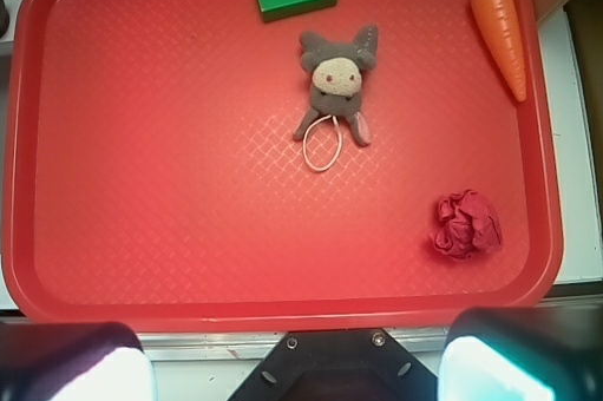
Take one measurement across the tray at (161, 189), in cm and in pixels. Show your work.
Actual size ≈ 40.5 cm
Edge pixels: (6, 142), (548, 124)
Size in the image = sqrt((548 - 6)^2 + (142 - 124)^2) = 542 px
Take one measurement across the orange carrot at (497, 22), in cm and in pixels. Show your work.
Actual size ≈ 2.8 cm
Edge pixels: (479, 28), (517, 17)
Size in the image = sqrt((517 - 479)^2 + (28 - 17)^2) = 40 px
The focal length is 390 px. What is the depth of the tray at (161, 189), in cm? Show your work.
Depth = focal length * actual size / size in the image = 390 * 40.5 / 542 = 29.1 cm
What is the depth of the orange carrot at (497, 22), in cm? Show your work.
Depth = focal length * actual size / size in the image = 390 * 2.8 / 40 = 27.3 cm
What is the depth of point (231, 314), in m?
0.275
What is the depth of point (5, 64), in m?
0.308
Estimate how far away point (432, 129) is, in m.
0.292
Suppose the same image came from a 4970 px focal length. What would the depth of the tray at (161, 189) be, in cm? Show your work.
Depth = focal length * actual size / size in the image = 4970 * 40.5 / 542 = 371.4 cm
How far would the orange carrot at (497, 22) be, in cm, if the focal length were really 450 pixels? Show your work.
Depth = focal length * actual size / size in the image = 450 * 2.8 / 40 = 31.5 cm
